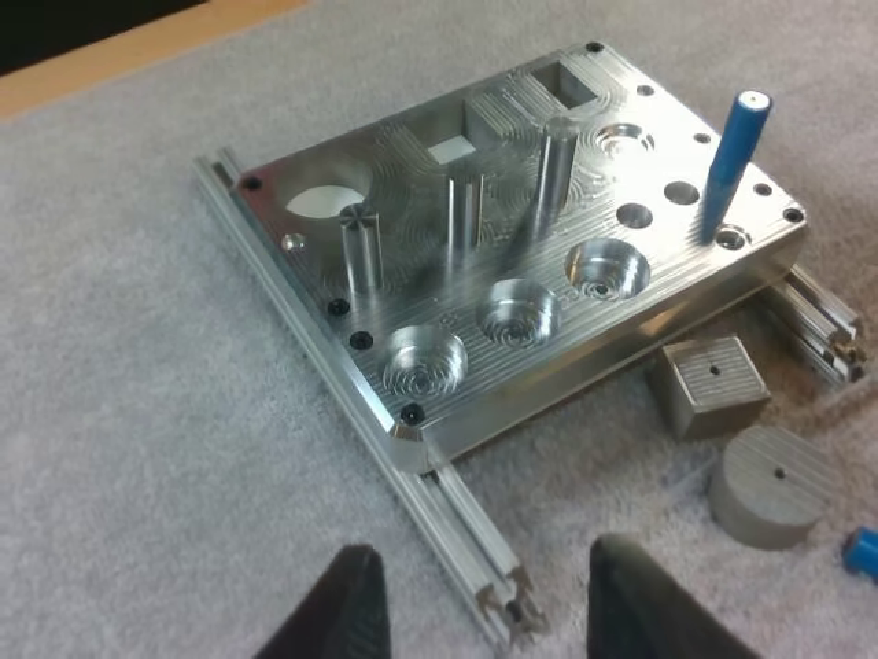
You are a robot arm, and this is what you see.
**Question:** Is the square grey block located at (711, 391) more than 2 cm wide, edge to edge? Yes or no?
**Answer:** yes

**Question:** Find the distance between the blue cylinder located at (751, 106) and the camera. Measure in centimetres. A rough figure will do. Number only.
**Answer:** 39

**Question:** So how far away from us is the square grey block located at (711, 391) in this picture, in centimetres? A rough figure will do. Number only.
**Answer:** 38

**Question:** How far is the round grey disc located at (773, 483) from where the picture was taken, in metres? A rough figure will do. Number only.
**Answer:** 0.35

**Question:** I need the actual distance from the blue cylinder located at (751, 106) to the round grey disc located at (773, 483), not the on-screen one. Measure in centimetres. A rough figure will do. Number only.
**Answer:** 17

